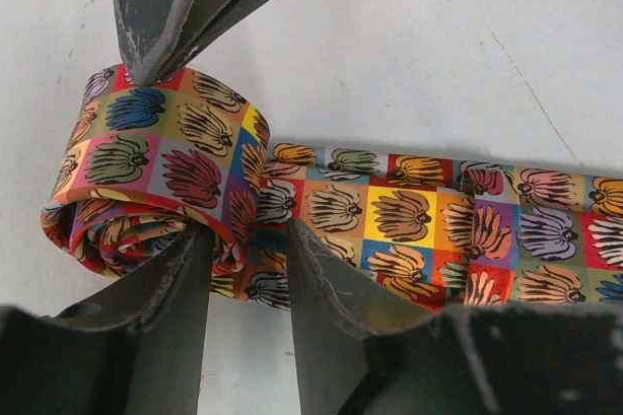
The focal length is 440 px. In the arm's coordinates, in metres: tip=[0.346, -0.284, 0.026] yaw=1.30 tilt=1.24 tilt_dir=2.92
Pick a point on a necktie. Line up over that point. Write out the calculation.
Necktie: pixel (468, 231)
Going straight down, the gripper lands at: (244, 228)
Gap right in the picture ~ 0.073 m
Gap up in the picture ~ -0.002 m
Picture right, in the arm's axes = (cos(yaw), sin(yaw)) = (cos(1.30), sin(1.30)) = (0.267, 0.964)
Picture up, in the arm's axes = (-sin(yaw), cos(yaw)) = (-0.964, 0.267)
Move = gap right * picture right + gap up * picture up = 0.073 * (0.267, 0.964) + (-0.002) * (-0.964, 0.267) = (0.021, 0.070) m
Goal = tip + move = (0.346, -0.284) + (0.021, 0.070) = (0.367, -0.214) m
Distance to move = sqrt(0.021**2 + 0.070**2) = 0.073 m
Lined up before moving (within 0.02 m)? 0.073 >= 0.02, so no
